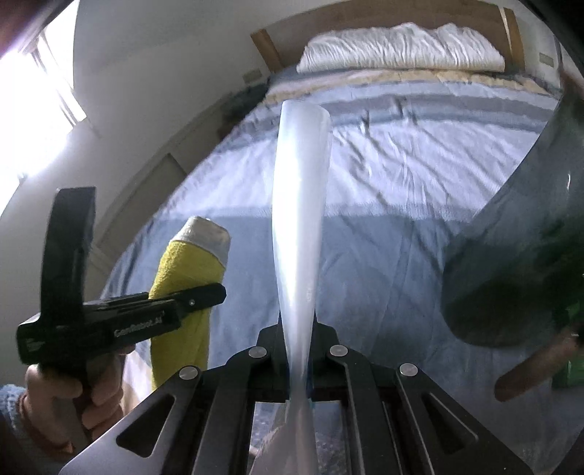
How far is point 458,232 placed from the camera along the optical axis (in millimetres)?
251

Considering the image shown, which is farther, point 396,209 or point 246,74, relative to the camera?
point 246,74

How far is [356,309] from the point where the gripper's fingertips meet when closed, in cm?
14.7

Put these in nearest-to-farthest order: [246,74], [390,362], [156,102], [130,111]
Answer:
[390,362] → [130,111] → [156,102] → [246,74]

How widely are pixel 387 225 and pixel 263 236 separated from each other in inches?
8.03

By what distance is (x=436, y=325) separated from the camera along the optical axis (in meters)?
0.216

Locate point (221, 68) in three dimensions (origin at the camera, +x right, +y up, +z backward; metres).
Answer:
(-0.610, 1.452, -1.314)

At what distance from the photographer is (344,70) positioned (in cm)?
82.7

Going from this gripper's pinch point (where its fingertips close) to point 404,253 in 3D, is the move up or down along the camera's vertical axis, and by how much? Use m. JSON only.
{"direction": "up", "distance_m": 0.031}

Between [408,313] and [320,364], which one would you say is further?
[408,313]

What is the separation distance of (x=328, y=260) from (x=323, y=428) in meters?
0.217

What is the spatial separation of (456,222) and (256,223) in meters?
0.338

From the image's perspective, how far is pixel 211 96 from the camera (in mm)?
1369

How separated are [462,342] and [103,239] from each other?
1455 mm

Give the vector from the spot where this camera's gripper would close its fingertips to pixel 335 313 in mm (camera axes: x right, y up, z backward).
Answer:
(45, -41, -133)

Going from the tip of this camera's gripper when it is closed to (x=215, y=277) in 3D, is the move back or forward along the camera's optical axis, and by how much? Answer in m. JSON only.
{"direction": "forward", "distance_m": 0.064}

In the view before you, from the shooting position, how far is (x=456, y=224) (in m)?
0.259

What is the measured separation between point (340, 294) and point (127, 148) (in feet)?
4.471

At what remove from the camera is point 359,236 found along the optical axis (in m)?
0.311

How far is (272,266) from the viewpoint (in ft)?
1.121

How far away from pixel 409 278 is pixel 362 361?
20.9 cm

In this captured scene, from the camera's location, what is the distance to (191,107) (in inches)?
49.07

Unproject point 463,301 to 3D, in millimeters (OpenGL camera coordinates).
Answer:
(187, -60, -200)

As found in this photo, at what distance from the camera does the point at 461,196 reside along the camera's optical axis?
276 mm

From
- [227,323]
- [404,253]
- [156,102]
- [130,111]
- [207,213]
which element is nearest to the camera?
[404,253]

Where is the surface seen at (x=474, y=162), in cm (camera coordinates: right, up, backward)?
(33.3, 16.2, -30.3)
